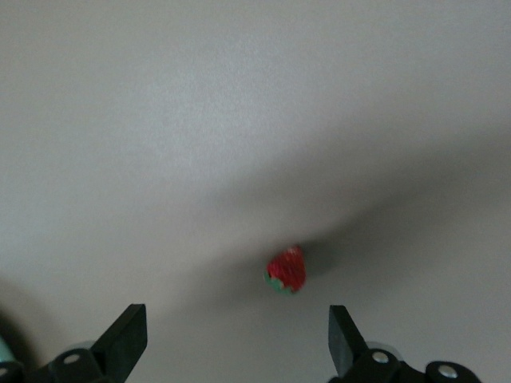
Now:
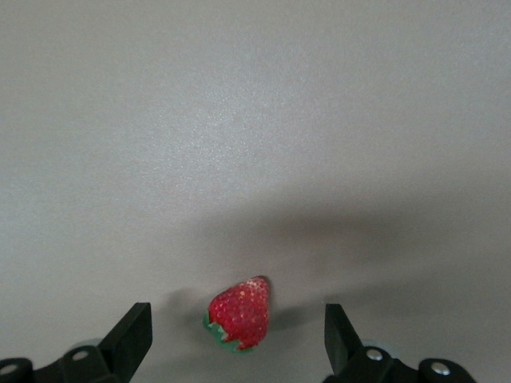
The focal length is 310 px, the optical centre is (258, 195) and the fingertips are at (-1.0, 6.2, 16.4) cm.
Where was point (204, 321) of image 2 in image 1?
[266, 278]
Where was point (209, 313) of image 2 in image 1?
[268, 273]
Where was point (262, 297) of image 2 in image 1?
[300, 259]
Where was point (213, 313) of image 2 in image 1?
[271, 273]
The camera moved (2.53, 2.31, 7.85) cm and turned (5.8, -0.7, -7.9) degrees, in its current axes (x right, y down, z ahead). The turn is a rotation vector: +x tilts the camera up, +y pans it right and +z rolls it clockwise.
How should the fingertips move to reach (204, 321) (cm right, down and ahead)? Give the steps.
Match in image 1: (266, 278)
Lens distortion: small
Corrected for the turn = (266, 278) rotated by (-5.8, 0.7, 7.9) degrees = (256, 313)
Parallax in x = 256 - 204 = 52 px
Pixels from centre = 256 - 258 = -2 px
Depth = (focal length * move right - pixels from centre * move ahead) / parallax = (310 * 2.53 - (-2) * 7.85) / 52 = (784.3 - (-15.7)) / 52 = 800 / 52 = 15.4 cm
Right of the camera = (x - centre x) * depth / focal length = (204 - 258) * 15.4 / 310 = -2.7 cm
Down from the camera = (y - centre y) * depth / focal length = (321 - 195) * 15.4 / 310 = 6.3 cm
Offset = (right, down, depth) - fingertips = (-2.7, 6.3, 15.4) - (-1.0, 6.2, 16.4) = (-1.7, 0.1, -1.0) cm
Would the fingertips close on that exact spot? yes
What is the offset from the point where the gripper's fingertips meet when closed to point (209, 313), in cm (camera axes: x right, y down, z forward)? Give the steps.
Match in image 1: (268, 273)
Lens distortion: small
Corrected for the turn = (268, 273) rotated by (-5.8, 0.7, 7.9) degrees = (259, 308)
Parallax in x = 259 - 209 = 50 px
Pixels from centre = 259 - 258 = 1 px
Depth = (focal length * move right - pixels from centre * move ahead) / parallax = (310 * 2.53 - 1 * 7.85) / 50 = (784.3 - 7.85) / 50 = 776.45 / 50 = 15.5 cm
Right of the camera = (x - centre x) * depth / focal length = (209 - 258) * 15.5 / 310 = -2.5 cm
Down from the camera = (y - centre y) * depth / focal length = (313 - 195) * 15.5 / 310 = 5.9 cm
Offset = (right, down, depth) - fingertips = (-2.5, 5.9, 15.5) - (-1.0, 6.2, 16.4) = (-1.5, -0.3, -0.9) cm
Would the fingertips close on that exact spot? yes
